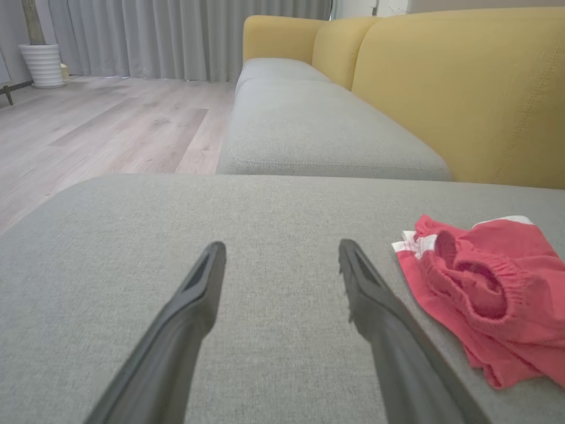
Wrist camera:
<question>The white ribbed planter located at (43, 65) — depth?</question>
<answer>approximately 2.60 meters</answer>
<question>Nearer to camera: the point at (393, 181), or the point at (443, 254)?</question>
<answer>the point at (443, 254)</answer>
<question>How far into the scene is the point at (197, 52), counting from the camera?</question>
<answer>approximately 3.35 meters</answer>
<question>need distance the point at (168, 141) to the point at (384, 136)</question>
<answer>approximately 1.30 meters</answer>
